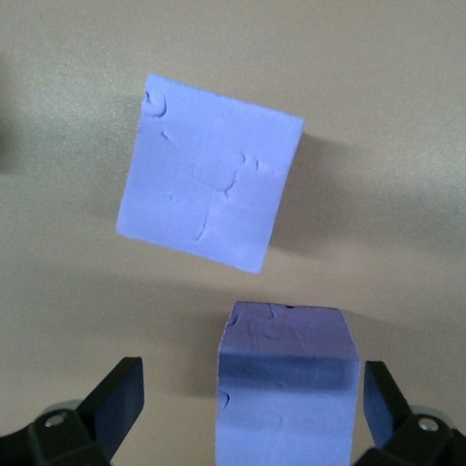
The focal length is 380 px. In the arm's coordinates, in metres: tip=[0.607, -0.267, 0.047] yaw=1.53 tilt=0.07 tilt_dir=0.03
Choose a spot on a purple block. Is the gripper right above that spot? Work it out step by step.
Purple block: pixel (290, 388)
Going straight down, the gripper lands at: (254, 379)
Offset right in the image: about 0.015 m
Offset up in the image: about -0.001 m
Image right, in the arm's axes = (cos(yaw), sin(yaw)) = (cos(1.53), sin(1.53)) = (0.041, 0.999)
Image up, in the arm's axes = (-sin(yaw), cos(yaw)) = (-0.999, 0.041)
Move = offset right * image right + offset up * image up = 0.015 * (0.041, 0.999) + (-0.001) * (-0.999, 0.041) = (0.002, 0.015) m
Target = tip + move = (0.607, -0.267) + (0.002, 0.015) = (0.609, -0.252) m
Distance to move = sqrt(0.002^2 + 0.015^2) = 0.015 m
Lined up (within 0.02 m)? 0.015 < 0.02, so yes
